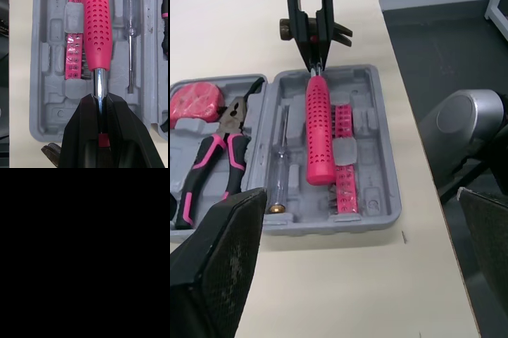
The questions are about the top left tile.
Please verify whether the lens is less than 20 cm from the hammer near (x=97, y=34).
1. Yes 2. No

1

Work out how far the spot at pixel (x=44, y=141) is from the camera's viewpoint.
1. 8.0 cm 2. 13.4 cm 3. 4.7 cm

2

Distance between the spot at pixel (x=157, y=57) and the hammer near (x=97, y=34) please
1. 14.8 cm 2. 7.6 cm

2

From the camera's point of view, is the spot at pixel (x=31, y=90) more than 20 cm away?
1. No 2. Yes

1

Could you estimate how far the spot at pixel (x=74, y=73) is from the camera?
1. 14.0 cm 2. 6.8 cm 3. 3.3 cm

1

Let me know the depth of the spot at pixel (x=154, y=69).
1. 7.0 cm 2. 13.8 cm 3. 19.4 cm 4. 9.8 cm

2

